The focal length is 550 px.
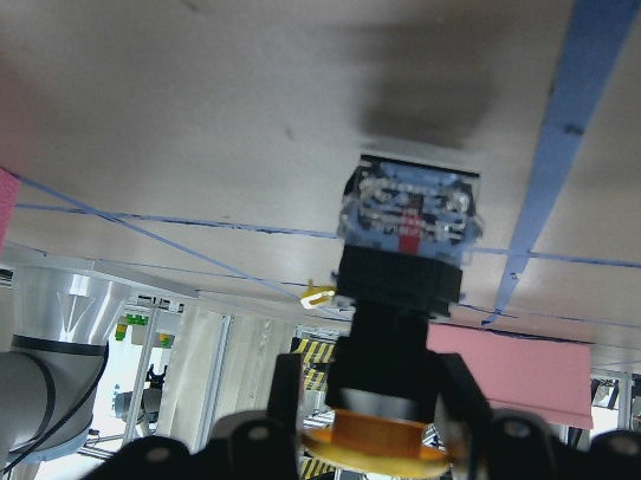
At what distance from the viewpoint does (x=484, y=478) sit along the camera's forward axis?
10.0cm

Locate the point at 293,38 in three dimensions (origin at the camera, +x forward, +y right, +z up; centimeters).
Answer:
(11.1, -0.5, 4.1)

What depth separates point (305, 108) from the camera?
0.144 meters

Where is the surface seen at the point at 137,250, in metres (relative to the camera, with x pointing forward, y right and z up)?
(0.472, -0.155, -0.008)

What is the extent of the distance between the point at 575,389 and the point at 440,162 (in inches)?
23.85

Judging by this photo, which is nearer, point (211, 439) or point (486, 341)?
point (211, 439)

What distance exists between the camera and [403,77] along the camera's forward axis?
12.0 cm

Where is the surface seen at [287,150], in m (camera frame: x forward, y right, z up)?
(0.176, -0.010, 0.028)

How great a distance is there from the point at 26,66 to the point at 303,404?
0.377 feet

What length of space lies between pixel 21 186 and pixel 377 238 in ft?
0.752

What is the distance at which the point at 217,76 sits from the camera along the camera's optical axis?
0.440 feet

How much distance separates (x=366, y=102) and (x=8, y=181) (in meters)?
0.204

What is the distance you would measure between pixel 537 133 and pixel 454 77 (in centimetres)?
3.2

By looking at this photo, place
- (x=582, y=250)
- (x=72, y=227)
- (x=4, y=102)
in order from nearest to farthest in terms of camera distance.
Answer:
(x=4, y=102) → (x=582, y=250) → (x=72, y=227)

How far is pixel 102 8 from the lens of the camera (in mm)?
113

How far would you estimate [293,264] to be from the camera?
1.356ft

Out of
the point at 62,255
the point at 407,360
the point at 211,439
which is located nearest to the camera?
the point at 211,439

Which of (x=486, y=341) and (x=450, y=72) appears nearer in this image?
(x=450, y=72)

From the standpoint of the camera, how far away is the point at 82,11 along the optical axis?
0.115m

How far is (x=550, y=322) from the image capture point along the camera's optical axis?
0.525 metres

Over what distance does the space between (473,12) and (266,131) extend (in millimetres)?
82

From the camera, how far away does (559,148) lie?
0.142 meters

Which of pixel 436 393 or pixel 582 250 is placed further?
pixel 582 250
